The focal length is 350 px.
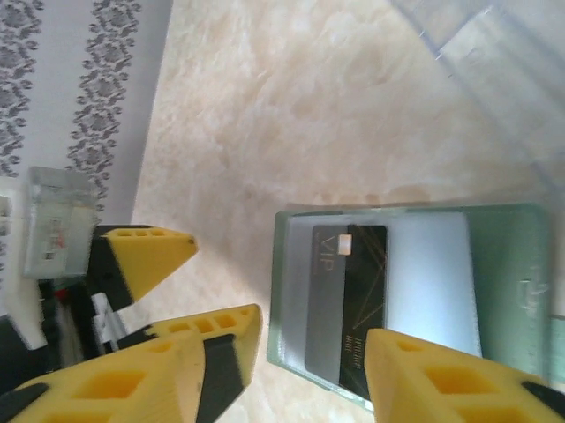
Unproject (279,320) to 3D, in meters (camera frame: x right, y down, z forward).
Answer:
(-0.002, 0.071, 0.233)

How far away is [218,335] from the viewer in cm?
16.2

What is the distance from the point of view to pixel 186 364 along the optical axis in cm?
8.0

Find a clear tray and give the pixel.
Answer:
(494,62)

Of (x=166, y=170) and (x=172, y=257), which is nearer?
(x=172, y=257)

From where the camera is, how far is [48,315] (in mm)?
166

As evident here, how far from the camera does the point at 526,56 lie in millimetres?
139

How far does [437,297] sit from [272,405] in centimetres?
14.8

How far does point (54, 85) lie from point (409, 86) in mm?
582

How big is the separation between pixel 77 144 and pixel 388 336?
0.640m

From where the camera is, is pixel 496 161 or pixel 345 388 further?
pixel 345 388

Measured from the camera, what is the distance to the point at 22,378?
157mm

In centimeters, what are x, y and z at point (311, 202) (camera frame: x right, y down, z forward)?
(1.9, -0.9, 23.4)

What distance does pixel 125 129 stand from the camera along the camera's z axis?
0.619 meters

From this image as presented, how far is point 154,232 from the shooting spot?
0.260 meters

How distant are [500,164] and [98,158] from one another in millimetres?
624

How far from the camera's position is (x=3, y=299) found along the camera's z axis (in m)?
0.145

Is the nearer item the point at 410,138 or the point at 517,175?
the point at 517,175
